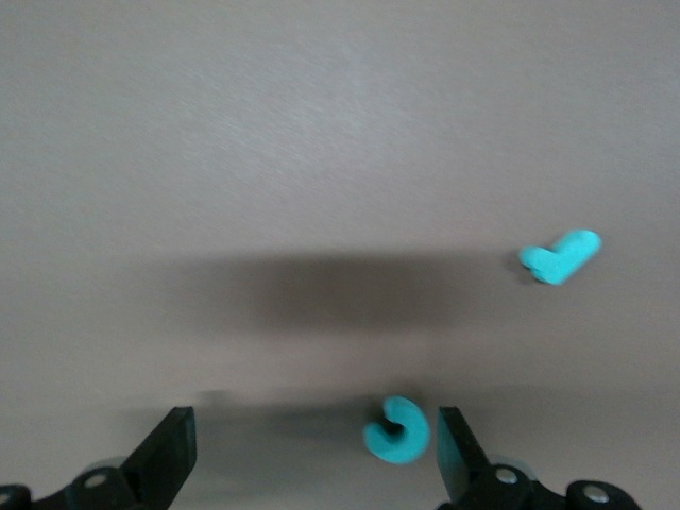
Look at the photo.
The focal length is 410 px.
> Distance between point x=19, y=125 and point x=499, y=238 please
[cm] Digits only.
18.6
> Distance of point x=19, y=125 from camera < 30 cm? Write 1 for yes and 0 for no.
1
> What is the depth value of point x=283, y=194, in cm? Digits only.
15.7
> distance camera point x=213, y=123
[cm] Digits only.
15.3
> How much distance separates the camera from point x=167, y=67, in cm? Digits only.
15.0
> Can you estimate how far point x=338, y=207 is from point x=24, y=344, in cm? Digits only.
13.6
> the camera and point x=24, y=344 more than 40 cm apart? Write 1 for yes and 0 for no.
0
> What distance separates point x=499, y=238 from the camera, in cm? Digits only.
16.0
